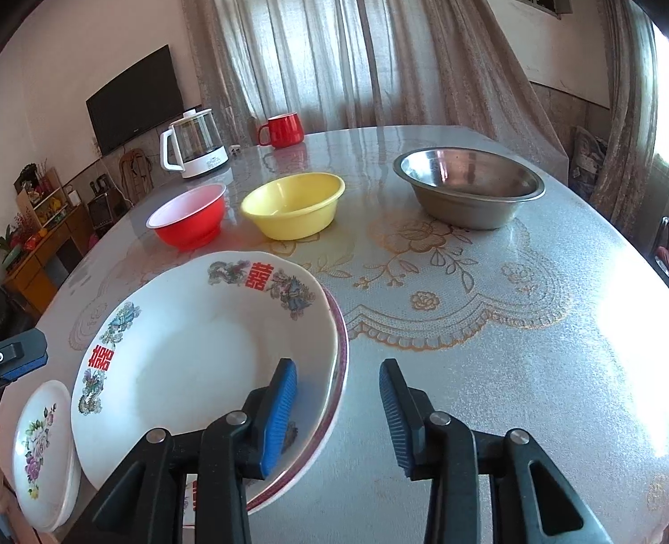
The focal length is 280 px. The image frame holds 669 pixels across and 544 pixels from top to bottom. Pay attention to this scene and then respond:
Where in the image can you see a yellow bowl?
(294, 204)

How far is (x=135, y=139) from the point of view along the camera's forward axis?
5.399ft

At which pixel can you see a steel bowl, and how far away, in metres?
(469,186), 0.306 metres

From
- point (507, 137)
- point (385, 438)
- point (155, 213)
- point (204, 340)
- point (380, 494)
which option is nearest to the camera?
point (380, 494)

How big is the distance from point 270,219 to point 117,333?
17.5 centimetres

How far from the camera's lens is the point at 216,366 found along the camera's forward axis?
16.5cm

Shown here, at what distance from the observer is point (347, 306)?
8.16 inches

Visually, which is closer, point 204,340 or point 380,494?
point 380,494

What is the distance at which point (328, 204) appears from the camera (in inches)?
10.51

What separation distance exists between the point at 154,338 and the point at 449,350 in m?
0.22

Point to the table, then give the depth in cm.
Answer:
(522,338), 15.7 cm

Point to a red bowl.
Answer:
(189, 220)

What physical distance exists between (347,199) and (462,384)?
0.899 feet

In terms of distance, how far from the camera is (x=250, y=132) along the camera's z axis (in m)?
1.70

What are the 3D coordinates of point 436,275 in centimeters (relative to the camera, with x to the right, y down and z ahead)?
(8.5, 0.2, 21.9)

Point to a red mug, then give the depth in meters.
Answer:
(283, 130), 0.637 meters

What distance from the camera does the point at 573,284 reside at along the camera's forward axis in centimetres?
18.3

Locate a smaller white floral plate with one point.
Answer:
(41, 450)

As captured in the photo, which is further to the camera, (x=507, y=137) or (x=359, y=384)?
(x=507, y=137)

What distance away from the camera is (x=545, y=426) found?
0.349 feet

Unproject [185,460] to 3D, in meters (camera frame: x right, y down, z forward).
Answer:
(-0.044, 0.054, 0.057)

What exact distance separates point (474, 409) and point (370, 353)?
76 millimetres

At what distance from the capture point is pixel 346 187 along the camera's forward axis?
386 millimetres
